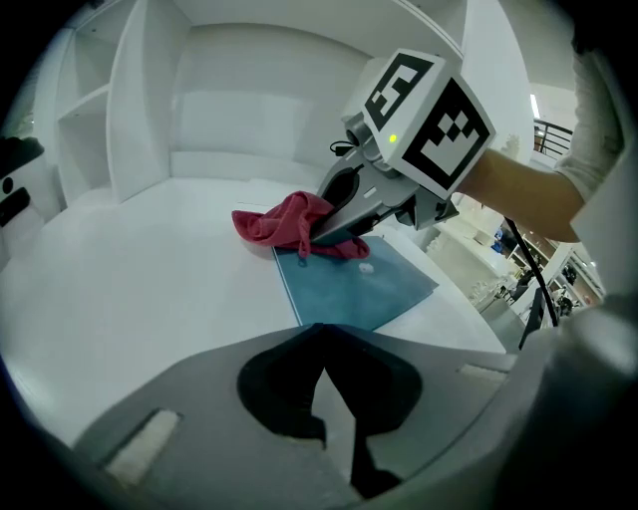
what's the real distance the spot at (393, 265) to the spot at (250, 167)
It comes to 45.8 cm.

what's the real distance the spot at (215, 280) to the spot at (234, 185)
It comes to 33.3 cm.

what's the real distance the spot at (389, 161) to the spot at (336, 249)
It comes to 12.3 cm.

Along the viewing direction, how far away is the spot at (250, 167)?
Depth: 39.4 cm.

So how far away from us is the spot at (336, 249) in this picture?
18.1 cm from the camera.

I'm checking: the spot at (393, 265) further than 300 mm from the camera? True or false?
false

